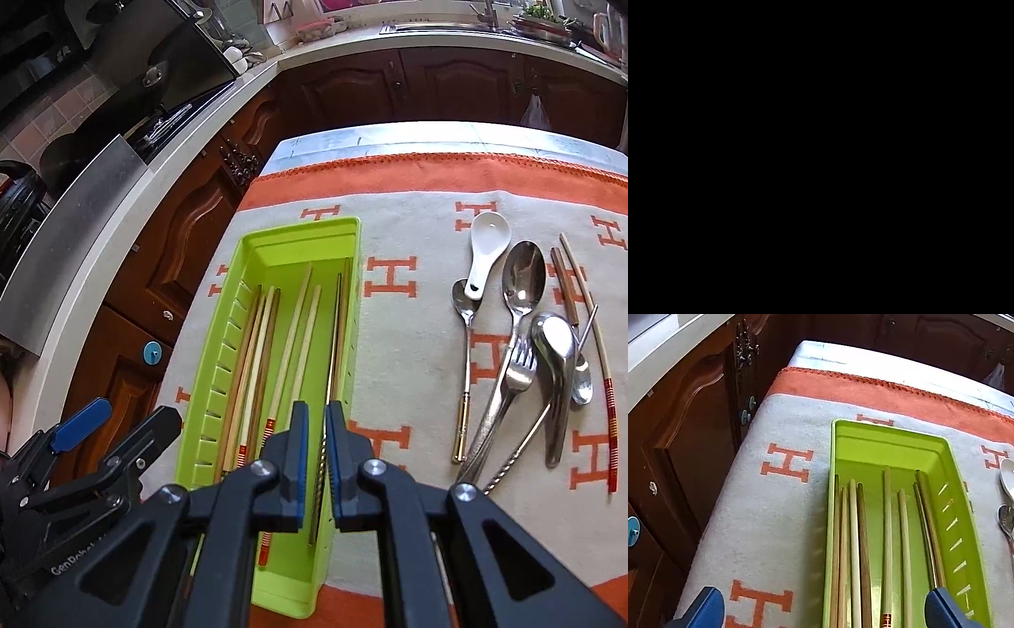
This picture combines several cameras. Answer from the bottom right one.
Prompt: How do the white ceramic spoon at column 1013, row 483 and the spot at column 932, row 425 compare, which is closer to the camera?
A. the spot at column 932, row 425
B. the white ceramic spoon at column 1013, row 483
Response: B

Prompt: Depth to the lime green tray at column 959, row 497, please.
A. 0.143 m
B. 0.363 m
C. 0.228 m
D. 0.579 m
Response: C

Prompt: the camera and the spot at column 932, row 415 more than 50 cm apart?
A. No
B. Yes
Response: A

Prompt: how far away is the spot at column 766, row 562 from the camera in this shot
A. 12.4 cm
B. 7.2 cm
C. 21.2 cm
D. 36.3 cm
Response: C

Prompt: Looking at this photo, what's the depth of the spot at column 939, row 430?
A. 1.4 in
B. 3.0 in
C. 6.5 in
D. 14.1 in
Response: D

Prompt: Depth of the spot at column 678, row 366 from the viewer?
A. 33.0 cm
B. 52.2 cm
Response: A

